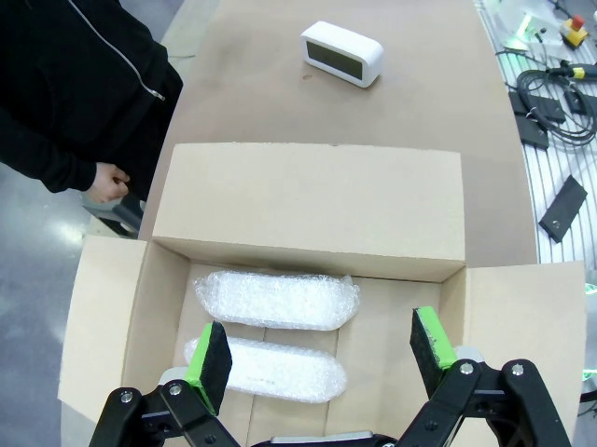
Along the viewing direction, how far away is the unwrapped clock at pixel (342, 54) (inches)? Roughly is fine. 19
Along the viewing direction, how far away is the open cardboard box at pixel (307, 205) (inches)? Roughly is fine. 14
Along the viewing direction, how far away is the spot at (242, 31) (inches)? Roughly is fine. 24
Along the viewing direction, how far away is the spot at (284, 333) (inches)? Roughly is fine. 16
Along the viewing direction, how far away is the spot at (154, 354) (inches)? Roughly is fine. 15
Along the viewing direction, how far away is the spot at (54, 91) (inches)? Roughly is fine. 18
